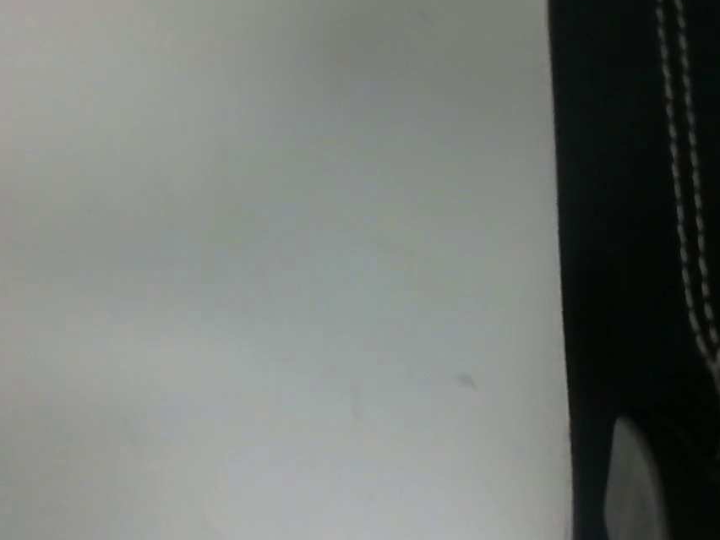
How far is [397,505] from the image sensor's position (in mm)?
190

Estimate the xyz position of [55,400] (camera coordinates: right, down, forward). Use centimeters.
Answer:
(-8.6, 3.7, 21.7)

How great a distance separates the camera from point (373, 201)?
0.186 metres

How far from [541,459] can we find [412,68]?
0.096 metres

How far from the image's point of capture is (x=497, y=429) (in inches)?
7.15

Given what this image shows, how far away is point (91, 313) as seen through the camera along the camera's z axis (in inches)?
8.34

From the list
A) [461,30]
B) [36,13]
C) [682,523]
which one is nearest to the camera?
[682,523]

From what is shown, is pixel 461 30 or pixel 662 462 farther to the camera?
pixel 461 30

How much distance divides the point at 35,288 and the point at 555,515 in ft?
0.495

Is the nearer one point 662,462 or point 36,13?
point 662,462

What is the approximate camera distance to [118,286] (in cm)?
20.9

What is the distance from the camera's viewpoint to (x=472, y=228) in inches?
7.09

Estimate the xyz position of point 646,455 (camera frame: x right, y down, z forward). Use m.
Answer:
(0.036, 0.023, 0.095)

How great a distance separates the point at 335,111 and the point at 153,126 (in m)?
0.050

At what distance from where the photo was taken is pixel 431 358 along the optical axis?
185mm

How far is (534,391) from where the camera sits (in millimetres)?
179

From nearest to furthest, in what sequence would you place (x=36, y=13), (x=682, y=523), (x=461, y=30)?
(x=682, y=523) → (x=461, y=30) → (x=36, y=13)

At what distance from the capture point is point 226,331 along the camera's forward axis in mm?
200

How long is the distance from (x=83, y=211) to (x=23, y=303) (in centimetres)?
3.3

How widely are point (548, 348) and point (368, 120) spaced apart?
0.226 feet

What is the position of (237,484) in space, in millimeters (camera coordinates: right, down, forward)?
(-32, 57, 203)
